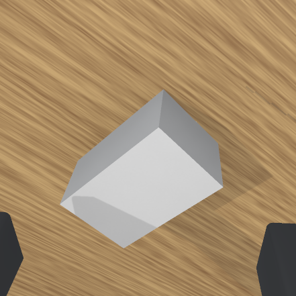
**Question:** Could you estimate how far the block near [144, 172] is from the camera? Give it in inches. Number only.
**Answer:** 4.9

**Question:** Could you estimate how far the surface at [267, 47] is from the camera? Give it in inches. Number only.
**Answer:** 4.9

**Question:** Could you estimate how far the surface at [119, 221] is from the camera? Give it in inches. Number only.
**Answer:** 5.5

